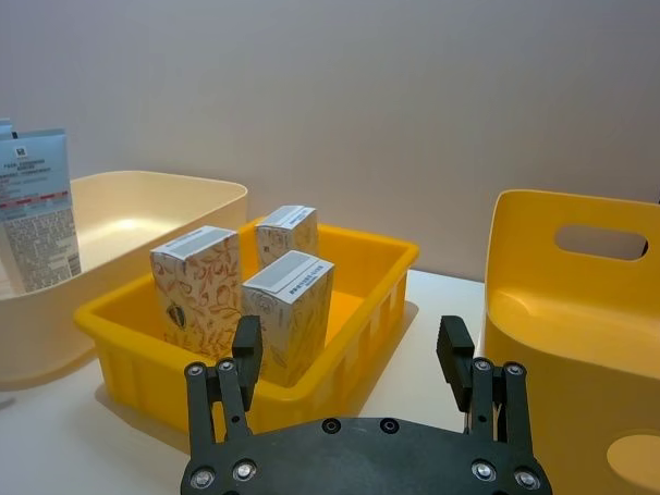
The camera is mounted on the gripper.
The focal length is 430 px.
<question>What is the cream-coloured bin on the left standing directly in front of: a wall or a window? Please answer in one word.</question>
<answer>Wall</answer>
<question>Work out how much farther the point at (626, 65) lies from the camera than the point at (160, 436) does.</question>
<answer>0.100 m</answer>
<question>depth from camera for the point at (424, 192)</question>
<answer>0.490 m</answer>
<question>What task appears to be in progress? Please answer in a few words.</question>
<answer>Picking or sorting packaged items between bins.</answer>
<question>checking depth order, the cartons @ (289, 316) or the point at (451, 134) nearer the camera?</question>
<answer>the cartons @ (289, 316)</answer>
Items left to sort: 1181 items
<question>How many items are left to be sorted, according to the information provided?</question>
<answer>There are 1181 items left to sort.</answer>
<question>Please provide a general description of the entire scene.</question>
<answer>A dark two-fingered gripper extends into view above a white surface, in front of a plain, pale wall. A shallow yellow basket holding patterned cartons stands near the centre, with a cream-coloured bin containing light blue packaging to its left. A taller yellow-orange bin with a cut-out handle stands on the right.</answer>
